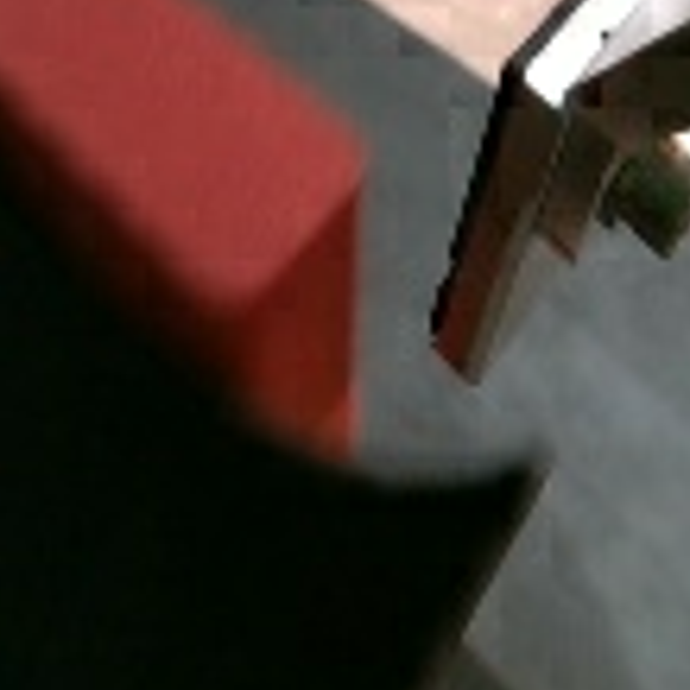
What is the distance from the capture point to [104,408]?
0.11 meters

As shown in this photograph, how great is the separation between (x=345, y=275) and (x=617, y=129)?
33 millimetres

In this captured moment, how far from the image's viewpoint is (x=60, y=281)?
0.389 ft

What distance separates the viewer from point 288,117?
11.8cm

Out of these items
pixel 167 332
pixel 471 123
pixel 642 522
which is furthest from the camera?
pixel 471 123

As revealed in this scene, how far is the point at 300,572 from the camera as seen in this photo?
0.10m

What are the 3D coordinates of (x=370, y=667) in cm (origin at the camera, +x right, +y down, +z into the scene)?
(0.2, 2.3, 10.0)

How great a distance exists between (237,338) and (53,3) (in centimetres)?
4.7

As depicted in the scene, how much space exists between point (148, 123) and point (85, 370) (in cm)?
2.3

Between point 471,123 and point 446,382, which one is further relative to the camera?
point 471,123

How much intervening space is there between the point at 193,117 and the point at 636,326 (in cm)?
31.9

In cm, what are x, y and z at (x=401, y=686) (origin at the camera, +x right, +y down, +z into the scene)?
(0.5, 2.4, 9.8)

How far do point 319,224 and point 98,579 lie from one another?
40mm

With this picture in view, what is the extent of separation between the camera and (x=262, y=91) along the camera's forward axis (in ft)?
0.39

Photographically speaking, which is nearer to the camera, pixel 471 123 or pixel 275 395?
pixel 275 395

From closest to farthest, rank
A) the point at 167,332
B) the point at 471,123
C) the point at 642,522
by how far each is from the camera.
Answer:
the point at 167,332, the point at 642,522, the point at 471,123

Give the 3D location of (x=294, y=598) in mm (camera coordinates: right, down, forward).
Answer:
(-5, 19, 103)

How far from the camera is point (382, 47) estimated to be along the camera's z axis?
491 millimetres

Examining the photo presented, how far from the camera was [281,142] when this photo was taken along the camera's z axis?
0.378 feet

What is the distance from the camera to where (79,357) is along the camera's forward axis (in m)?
0.12

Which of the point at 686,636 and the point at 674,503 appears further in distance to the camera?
the point at 674,503

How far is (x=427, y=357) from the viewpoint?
0.38 m
